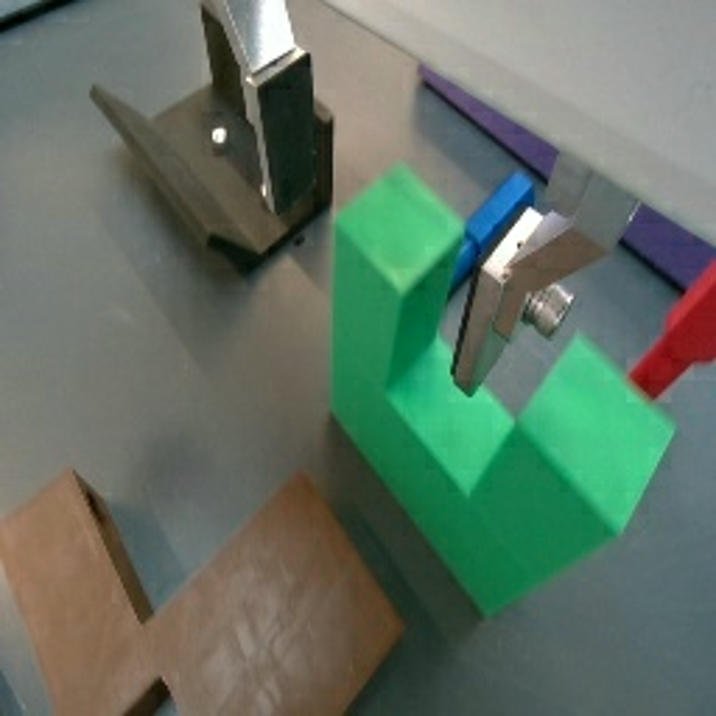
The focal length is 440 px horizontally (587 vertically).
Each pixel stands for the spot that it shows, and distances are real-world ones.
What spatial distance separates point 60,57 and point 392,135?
253 mm

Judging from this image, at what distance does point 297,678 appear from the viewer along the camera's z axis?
0.146 metres

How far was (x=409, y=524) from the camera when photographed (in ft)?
0.653

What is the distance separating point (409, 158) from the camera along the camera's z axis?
0.298 metres

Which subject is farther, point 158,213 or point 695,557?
point 158,213

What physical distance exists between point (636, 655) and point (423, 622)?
9.0 cm

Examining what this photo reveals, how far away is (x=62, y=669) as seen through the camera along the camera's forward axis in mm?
144

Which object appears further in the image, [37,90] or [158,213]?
[37,90]

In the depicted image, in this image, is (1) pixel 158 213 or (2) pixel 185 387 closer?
(2) pixel 185 387

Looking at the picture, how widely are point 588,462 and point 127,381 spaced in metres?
0.206

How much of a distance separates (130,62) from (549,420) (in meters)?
0.354

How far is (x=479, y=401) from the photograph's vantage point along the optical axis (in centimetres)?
16.4

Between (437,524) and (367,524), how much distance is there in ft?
0.110

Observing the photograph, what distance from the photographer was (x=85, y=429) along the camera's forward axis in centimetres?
20.9

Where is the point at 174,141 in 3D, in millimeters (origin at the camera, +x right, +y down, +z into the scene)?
(-115, -106, 283)

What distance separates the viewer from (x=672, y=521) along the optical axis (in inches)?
8.11

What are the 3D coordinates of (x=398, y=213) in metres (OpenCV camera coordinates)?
(0.015, -0.034, 0.138)

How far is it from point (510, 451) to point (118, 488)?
17.2 centimetres

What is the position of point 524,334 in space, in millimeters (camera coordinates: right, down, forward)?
(98, -10, 245)

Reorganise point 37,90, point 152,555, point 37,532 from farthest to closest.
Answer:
point 37,90
point 152,555
point 37,532

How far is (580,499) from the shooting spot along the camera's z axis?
10.7 centimetres

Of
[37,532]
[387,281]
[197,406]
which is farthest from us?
[197,406]

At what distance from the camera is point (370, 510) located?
20.1 centimetres
